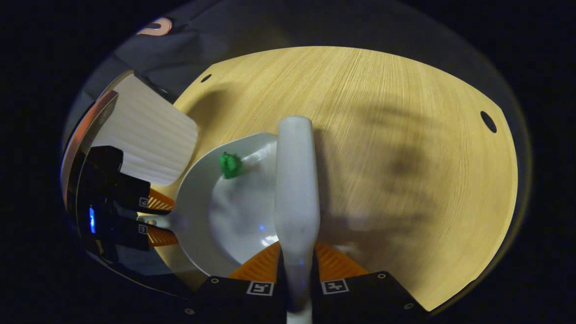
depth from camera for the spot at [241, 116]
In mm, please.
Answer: Roughly 251 mm
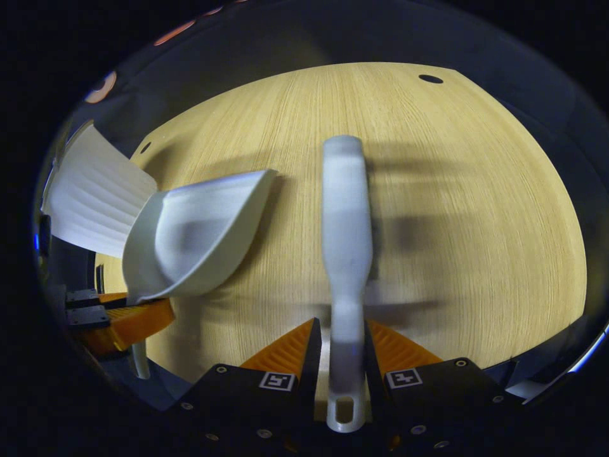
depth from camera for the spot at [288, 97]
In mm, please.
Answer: Roughly 309 mm
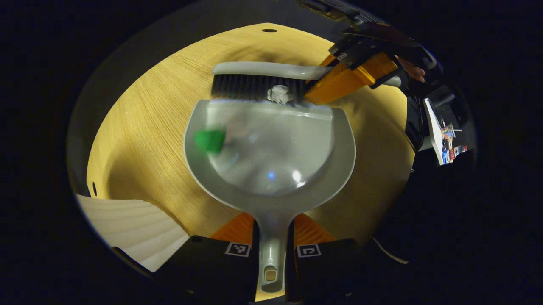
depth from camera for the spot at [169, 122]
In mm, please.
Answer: Roughly 162 mm
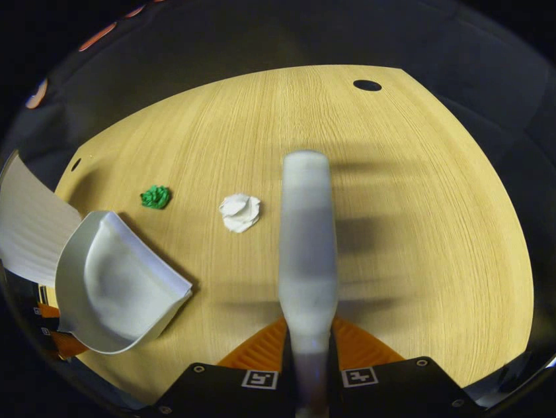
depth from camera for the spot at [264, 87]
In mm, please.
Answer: Roughly 336 mm
